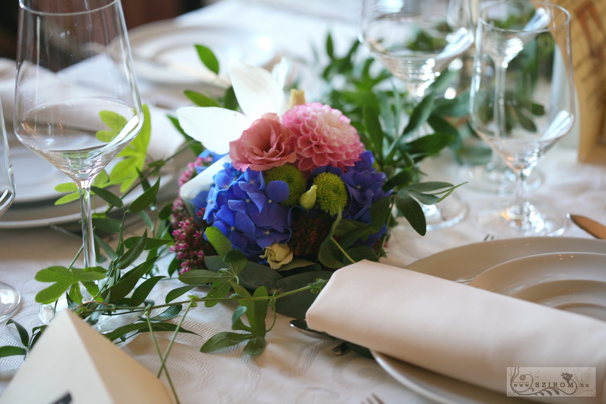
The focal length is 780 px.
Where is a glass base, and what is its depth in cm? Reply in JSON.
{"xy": [99, 326], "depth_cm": 72.3}
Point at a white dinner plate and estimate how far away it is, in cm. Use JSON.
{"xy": [182, 54], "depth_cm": 133.5}
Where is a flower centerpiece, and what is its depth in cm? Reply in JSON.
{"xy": [279, 189], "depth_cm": 72.1}
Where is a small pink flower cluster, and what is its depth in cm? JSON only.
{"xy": [299, 140], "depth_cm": 74.6}
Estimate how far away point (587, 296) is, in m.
0.689
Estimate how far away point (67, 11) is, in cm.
68.1
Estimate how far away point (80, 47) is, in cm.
69.1
